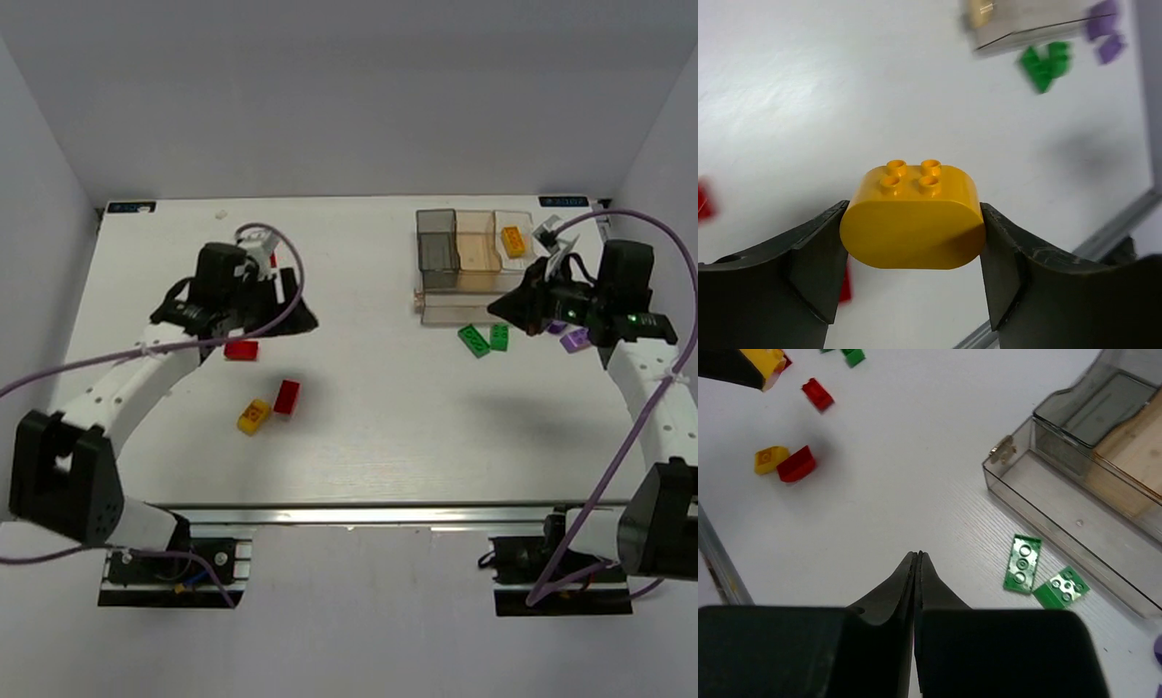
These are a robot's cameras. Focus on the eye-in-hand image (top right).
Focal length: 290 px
The breadth of the yellow-orange plastic brick at x=909, y=239 is about 6 cm.
